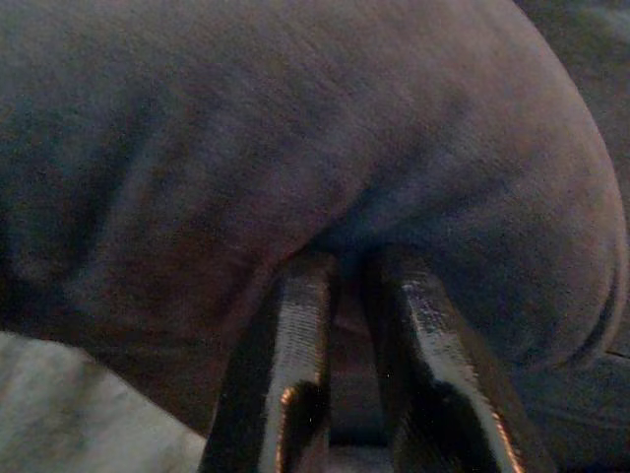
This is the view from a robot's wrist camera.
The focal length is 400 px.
How distant is point (269, 170) from point (409, 60), in millimetres? Tell me briefly. -> About 37 millimetres.
How distant is point (234, 137) from point (105, 201), in millimetres? Tell me briefly. -> About 28 millimetres.
How distant is point (126, 173) from point (312, 212), in millimetres? Tell me briefly. -> About 38 millimetres.
